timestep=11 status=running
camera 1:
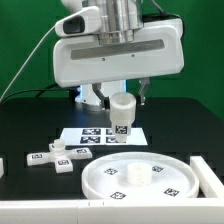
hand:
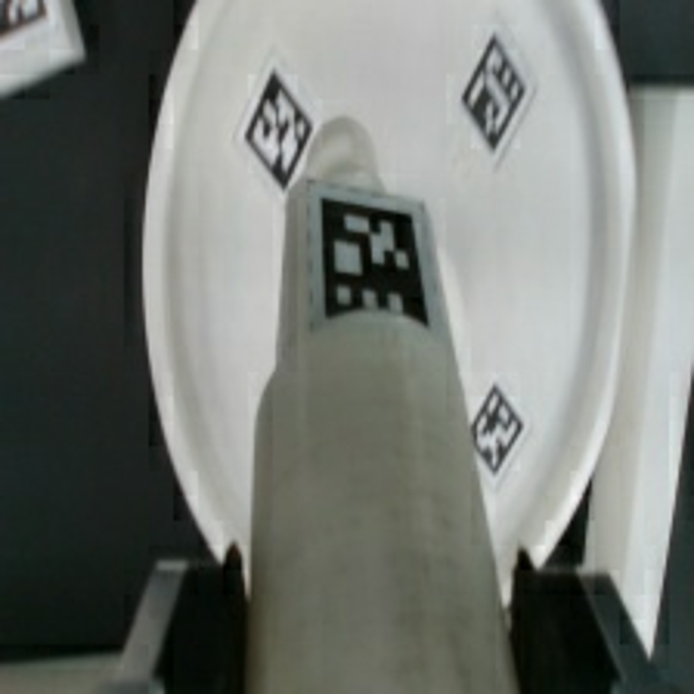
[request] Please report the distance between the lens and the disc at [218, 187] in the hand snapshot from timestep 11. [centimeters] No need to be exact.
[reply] Maybe 20 centimetres.
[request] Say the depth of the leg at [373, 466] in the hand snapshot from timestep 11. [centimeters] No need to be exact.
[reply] That's 7 centimetres.
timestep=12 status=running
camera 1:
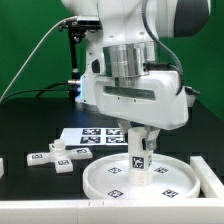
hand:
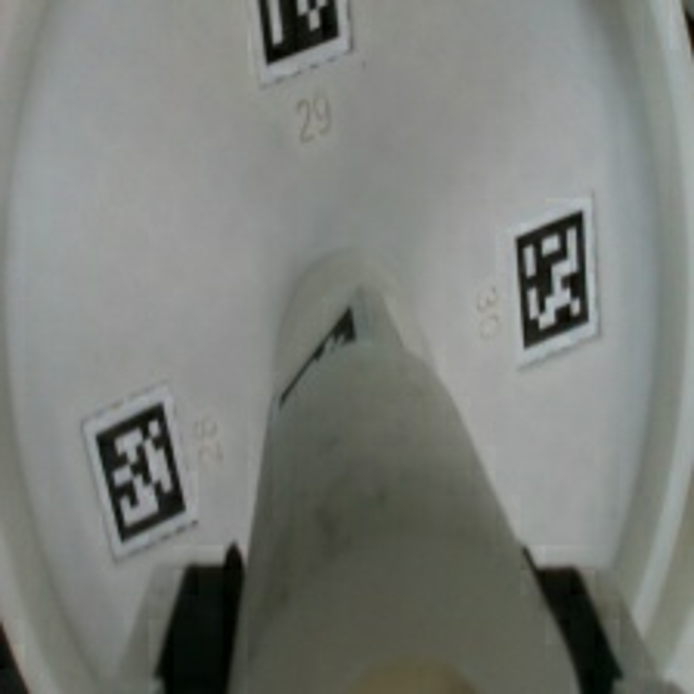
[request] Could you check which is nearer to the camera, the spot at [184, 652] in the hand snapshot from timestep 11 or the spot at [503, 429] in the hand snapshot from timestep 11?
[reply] The closer one is the spot at [184, 652] in the hand snapshot from timestep 11.
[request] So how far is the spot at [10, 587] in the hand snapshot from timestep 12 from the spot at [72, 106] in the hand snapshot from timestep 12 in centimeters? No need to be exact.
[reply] Just about 8 centimetres.
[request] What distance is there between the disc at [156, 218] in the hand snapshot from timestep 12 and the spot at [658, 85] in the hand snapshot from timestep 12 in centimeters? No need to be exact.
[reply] Estimated: 14 centimetres.
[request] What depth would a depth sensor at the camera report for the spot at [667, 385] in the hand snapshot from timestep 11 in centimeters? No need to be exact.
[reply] The camera is 21 centimetres from the spot at [667, 385] in the hand snapshot from timestep 11.
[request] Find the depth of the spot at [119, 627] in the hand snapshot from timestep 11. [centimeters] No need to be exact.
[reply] Looks like 23 centimetres.
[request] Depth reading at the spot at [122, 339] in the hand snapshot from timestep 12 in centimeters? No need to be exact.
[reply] Around 14 centimetres.
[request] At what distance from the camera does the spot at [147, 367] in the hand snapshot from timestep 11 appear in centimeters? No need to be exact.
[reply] Looks like 21 centimetres.
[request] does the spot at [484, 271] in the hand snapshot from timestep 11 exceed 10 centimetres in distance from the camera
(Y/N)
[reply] Y.
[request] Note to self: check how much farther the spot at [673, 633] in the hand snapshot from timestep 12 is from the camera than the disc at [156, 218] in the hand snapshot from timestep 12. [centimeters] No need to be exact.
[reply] Just about 3 centimetres.
